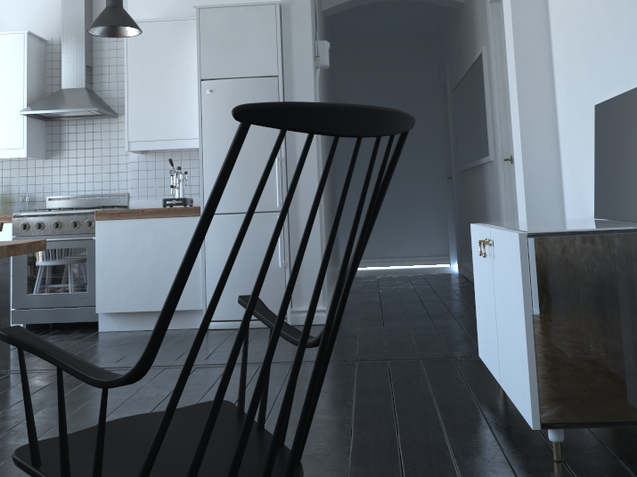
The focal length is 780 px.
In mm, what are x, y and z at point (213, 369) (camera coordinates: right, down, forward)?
(-561, 688, 4368)

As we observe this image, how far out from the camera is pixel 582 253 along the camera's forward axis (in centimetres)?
735

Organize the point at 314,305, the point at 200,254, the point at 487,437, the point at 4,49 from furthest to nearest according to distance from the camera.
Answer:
1. the point at 4,49
2. the point at 200,254
3. the point at 487,437
4. the point at 314,305

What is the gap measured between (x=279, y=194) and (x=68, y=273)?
5.70 ft

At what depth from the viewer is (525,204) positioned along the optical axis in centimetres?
423

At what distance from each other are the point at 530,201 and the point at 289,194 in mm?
3229

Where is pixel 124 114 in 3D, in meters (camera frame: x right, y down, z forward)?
(-1.66, -1.05, 6.61)

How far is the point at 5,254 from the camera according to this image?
416 cm

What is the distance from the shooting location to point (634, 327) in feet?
25.2

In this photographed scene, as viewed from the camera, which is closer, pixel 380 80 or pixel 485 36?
pixel 485 36

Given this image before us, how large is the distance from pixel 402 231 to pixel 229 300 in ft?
16.8

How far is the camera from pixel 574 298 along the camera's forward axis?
7.24 meters

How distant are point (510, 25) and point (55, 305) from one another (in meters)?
3.91

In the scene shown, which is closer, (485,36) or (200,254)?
(200,254)

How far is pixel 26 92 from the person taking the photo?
6.27 meters

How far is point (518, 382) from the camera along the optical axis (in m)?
2.79

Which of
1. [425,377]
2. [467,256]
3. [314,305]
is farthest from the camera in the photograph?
[467,256]

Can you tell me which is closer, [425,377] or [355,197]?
[425,377]

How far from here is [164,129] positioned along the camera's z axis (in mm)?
6067

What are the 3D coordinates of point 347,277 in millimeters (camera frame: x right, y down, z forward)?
(53, 68, 1455)

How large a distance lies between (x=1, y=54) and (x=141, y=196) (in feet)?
5.34

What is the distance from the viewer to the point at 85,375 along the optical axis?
4.59 ft

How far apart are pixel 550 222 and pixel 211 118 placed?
152 inches
